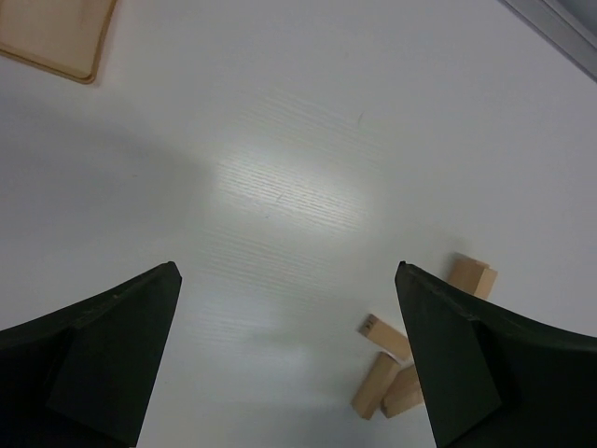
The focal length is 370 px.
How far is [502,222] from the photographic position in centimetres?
46.7

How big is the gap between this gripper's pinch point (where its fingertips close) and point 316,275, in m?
0.23

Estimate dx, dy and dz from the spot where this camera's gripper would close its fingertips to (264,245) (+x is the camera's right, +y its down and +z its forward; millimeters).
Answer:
(-29, 1, 199)

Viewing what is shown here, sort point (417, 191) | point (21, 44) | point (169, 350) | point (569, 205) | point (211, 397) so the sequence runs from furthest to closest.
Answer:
point (569, 205) > point (417, 191) > point (211, 397) > point (169, 350) > point (21, 44)

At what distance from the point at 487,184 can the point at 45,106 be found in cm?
45.0

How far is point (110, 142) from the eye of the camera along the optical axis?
0.28 meters

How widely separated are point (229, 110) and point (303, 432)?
1.177 feet

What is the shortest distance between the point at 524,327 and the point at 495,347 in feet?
0.04

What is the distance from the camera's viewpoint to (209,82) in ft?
0.98

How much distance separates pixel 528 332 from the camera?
73 millimetres

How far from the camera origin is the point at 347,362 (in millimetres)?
420

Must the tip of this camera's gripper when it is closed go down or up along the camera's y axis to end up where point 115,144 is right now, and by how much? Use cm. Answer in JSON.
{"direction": "up", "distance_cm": 8.1}

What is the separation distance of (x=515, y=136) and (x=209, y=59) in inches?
14.50

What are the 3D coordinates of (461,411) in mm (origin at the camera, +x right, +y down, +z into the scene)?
(39, 46, 89)

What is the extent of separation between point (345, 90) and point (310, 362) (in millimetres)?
286

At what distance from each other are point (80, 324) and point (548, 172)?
55.7 centimetres

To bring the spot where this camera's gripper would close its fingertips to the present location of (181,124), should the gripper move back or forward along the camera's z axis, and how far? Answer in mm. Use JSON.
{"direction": "forward", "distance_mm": 148}

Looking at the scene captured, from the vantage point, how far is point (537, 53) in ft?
1.40

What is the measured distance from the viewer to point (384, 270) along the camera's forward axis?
0.41m

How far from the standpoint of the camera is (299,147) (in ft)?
1.12

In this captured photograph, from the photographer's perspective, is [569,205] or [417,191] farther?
[569,205]

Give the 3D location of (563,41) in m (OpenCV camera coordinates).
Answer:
(0.320, -0.223, 0.442)

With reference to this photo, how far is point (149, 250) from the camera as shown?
309 mm

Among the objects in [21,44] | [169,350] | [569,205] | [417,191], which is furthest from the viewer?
[569,205]

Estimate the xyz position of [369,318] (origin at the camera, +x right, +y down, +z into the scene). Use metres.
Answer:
(0.077, 0.107, 0.416)

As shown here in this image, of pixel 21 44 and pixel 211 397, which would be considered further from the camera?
pixel 211 397

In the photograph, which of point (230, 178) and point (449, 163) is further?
point (449, 163)
